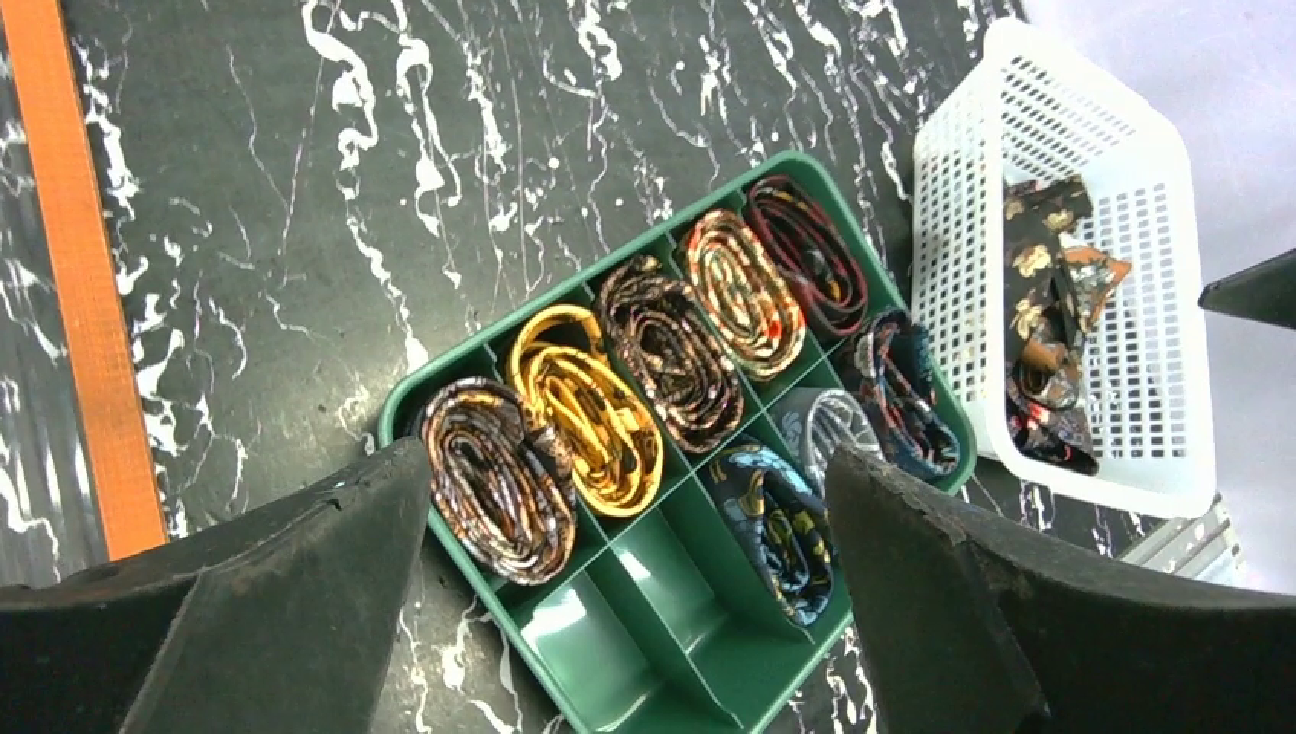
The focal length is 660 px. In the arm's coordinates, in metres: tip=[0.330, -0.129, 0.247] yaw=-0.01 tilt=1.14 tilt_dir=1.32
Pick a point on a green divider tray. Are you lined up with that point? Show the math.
Green divider tray: pixel (659, 643)
Going straight down, the gripper lands at: (451, 481)
Offset right in the image ≈ 0.117 m
Offset up in the image ≈ -0.083 m
Image right, in the arm's axes = (cos(yaw), sin(yaw)) = (cos(-0.01), sin(-0.01)) = (1.000, -0.010)
Image up, in the arm's axes = (-sin(yaw), cos(yaw)) = (0.010, 1.000)
Move = offset right · image right + offset up · image up = 0.117 · (1.000, -0.010) + (-0.083) · (0.010, 1.000) = (0.116, -0.084) m
New position = tip + move = (0.330, -0.129) + (0.116, -0.084) = (0.446, -0.213) m
Distance to move = √(0.116² + (-0.084)²) = 0.143 m
Lined up (within 0.02 m)? 0.143 ≥ 0.02, so no
